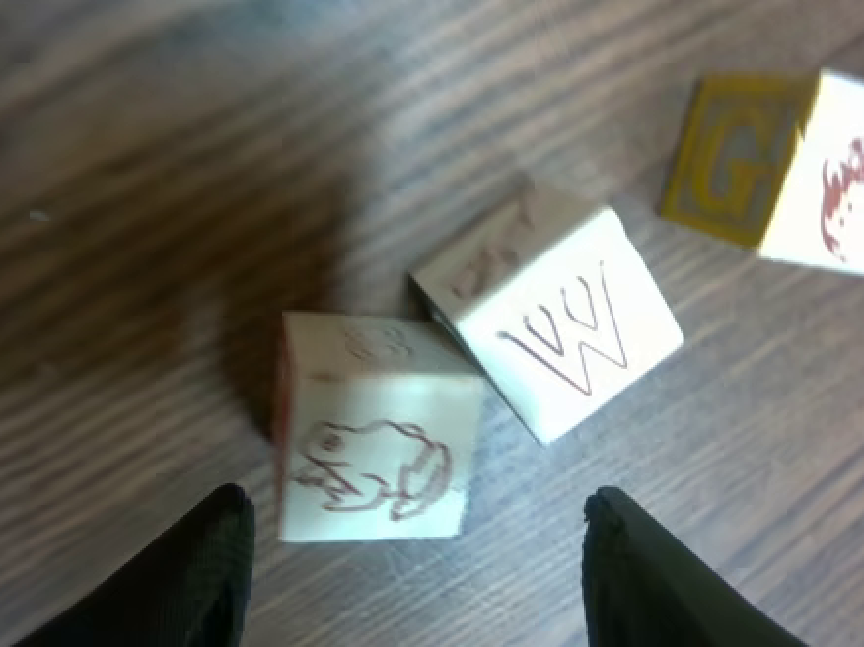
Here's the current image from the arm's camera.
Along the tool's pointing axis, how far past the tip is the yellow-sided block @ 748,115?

Close to 4.3 cm.

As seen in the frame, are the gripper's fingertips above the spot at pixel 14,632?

Yes.

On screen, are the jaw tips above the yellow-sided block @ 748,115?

No.

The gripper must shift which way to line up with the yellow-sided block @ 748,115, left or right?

From what I can see, right.

